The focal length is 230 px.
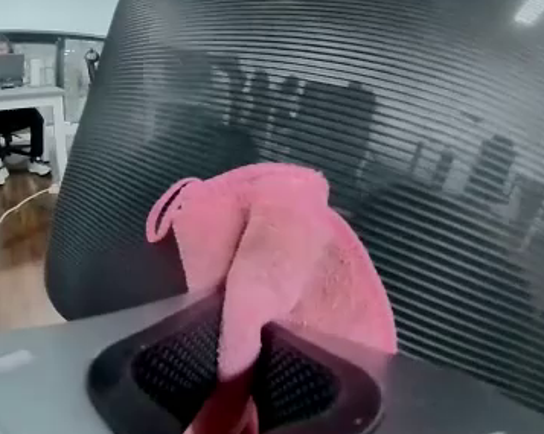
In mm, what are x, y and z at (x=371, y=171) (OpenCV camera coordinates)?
(45, -20, 99)

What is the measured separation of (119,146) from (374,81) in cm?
17.7

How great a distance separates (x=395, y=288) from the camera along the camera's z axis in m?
0.097

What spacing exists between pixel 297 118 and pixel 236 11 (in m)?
0.094

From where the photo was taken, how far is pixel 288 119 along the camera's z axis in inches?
4.37

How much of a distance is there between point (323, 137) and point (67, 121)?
3.799 metres

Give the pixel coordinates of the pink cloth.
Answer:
[287, 264]

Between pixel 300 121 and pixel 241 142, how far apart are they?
34 mm

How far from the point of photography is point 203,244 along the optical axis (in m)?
0.107

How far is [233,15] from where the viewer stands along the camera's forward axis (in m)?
0.117

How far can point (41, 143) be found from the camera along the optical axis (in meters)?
1.298

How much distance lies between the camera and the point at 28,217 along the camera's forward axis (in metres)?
0.953

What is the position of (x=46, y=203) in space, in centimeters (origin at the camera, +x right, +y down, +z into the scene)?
(-148.9, -3.5, 110.5)

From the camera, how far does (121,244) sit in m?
0.147

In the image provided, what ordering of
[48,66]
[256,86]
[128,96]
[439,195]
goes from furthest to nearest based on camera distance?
[48,66]
[128,96]
[256,86]
[439,195]

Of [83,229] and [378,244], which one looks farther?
[83,229]

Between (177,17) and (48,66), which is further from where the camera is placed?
(48,66)

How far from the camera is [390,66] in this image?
92mm
